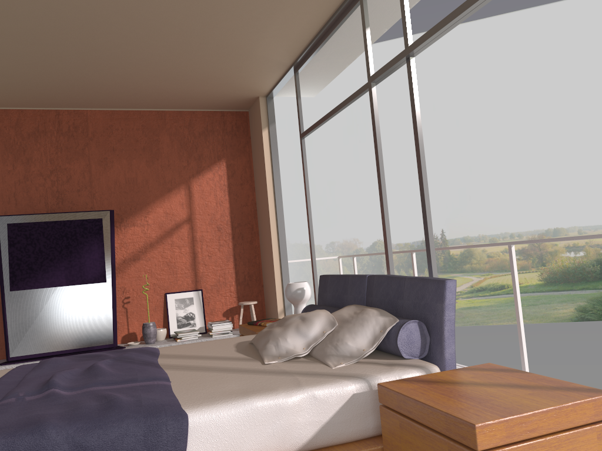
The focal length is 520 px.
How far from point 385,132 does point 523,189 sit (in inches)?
244

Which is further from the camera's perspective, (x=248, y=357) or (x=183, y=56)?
(x=183, y=56)

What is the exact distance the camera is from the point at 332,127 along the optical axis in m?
23.9

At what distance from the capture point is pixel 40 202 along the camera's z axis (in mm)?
6113

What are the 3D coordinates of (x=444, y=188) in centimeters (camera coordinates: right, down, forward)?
(608, -158, 2213)

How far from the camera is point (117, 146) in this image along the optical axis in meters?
6.45

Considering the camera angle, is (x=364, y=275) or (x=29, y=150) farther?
(x=29, y=150)

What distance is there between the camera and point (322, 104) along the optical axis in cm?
2413

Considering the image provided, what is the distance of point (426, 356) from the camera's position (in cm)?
259

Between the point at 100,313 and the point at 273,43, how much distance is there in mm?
3451

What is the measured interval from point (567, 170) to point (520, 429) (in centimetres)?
2150

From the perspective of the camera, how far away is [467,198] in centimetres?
2179

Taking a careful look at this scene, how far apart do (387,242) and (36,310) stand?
13.0ft

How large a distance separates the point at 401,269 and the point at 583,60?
1094 centimetres

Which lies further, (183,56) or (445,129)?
(445,129)

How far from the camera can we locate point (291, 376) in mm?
2381

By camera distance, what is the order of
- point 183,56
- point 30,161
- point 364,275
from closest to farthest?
point 364,275, point 183,56, point 30,161

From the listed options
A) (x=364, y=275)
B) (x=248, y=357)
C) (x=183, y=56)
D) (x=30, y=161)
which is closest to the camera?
(x=248, y=357)

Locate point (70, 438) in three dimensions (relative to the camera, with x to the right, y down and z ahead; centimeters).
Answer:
(-80, 74, 180)

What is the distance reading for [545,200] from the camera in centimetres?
2076

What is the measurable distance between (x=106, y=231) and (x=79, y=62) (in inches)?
74.2

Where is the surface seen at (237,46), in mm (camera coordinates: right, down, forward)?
(-605, -1704, 4946)

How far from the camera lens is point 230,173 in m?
6.89
